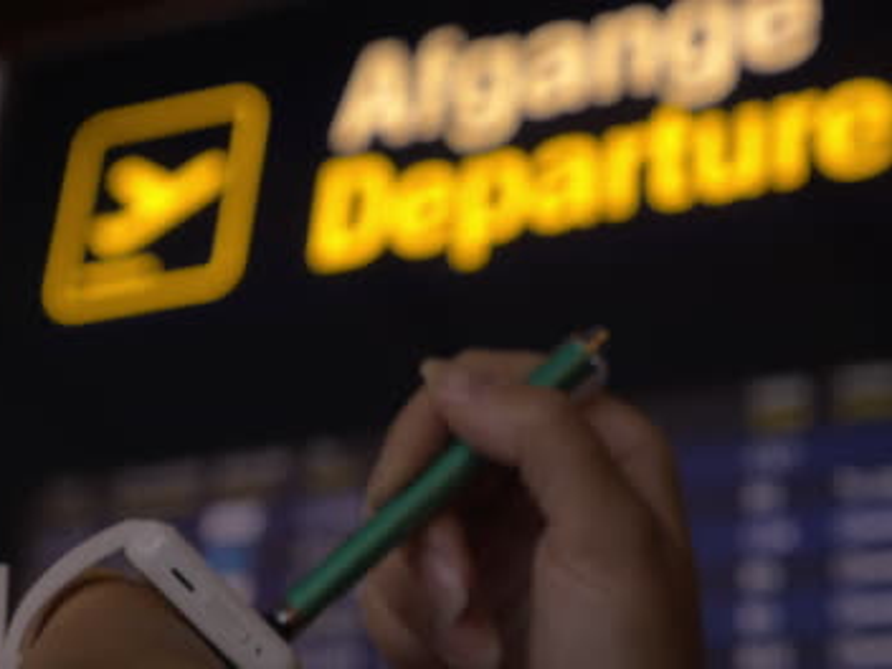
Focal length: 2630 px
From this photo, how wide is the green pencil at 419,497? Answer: 11 mm
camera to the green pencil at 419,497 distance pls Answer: 742 mm
